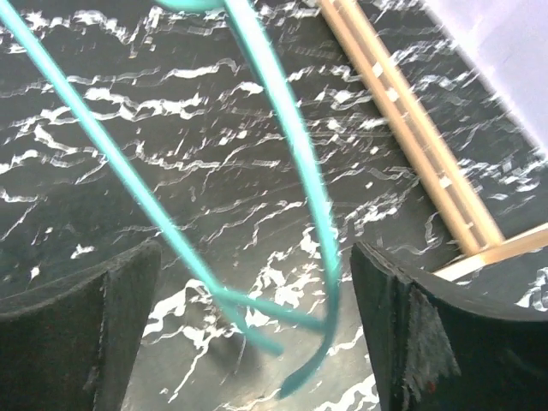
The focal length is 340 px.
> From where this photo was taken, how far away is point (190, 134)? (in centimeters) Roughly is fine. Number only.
34
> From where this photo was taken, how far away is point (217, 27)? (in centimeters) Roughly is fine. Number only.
41
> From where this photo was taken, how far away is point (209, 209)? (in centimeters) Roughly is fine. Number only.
31
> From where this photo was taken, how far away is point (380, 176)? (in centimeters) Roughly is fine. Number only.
38
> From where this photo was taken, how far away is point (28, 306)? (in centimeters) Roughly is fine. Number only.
7
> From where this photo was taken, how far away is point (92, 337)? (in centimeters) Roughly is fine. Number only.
9
